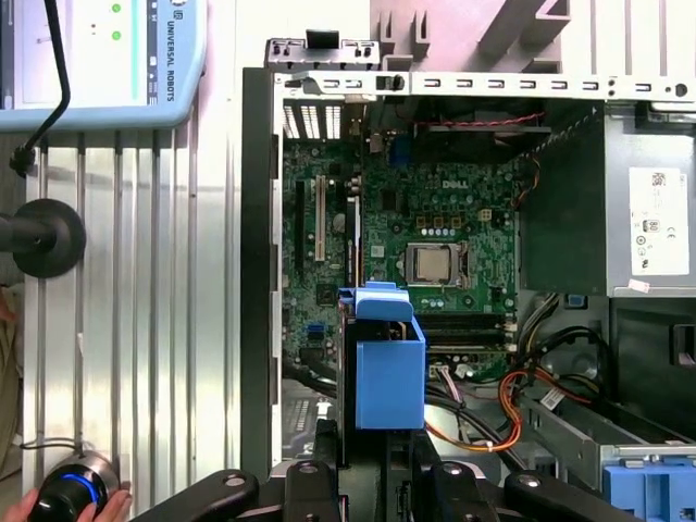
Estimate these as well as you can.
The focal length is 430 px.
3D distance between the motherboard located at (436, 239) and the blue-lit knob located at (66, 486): 43.6 cm
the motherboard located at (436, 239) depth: 44.3 cm
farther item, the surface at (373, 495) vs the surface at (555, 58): the surface at (555, 58)
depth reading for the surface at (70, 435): 44.9 cm
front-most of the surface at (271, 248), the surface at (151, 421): the surface at (271, 248)
